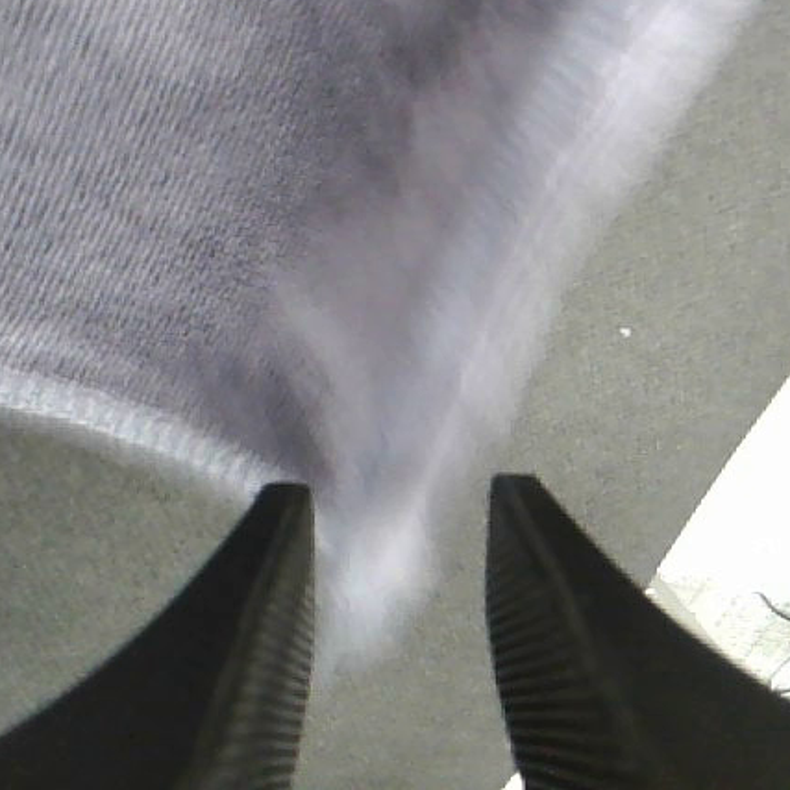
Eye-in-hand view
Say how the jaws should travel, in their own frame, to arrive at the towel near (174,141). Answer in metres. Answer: Left: 0.034 m, then up: 0.045 m, then forward: 0.043 m.
